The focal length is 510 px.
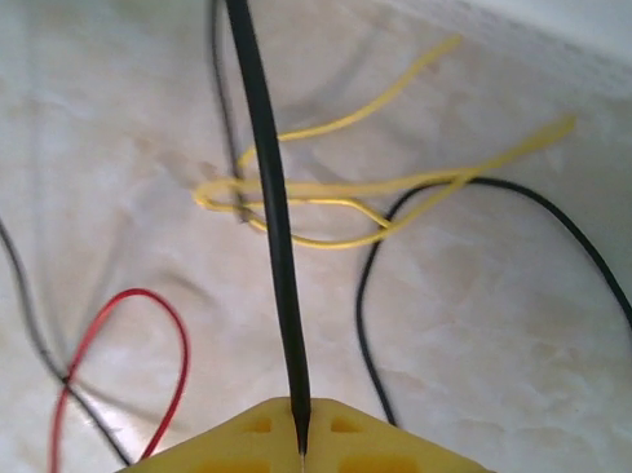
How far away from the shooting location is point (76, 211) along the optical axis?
9.72 inches

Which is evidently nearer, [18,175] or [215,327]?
[215,327]

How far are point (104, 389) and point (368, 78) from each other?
7.58 inches

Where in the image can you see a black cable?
[263, 166]

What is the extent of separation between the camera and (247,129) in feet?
0.798

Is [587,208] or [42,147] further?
[42,147]

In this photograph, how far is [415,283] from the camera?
0.226 m

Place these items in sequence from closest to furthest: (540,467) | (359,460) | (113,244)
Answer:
(359,460) → (540,467) → (113,244)

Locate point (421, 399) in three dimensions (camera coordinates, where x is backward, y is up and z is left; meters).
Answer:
(-0.220, -0.070, -0.045)

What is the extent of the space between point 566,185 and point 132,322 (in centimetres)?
20.6

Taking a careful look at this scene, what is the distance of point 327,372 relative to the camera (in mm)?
225

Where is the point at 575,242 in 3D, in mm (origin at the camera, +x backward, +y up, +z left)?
(-222, -2, -111)

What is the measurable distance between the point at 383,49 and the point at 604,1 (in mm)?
125

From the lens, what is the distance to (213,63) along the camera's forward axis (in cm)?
25.0

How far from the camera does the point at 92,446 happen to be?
0.231 meters

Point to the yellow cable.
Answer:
(502, 154)

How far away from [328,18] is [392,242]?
0.113 meters

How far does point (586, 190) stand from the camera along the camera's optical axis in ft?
0.735

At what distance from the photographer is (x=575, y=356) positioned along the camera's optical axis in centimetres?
21.6
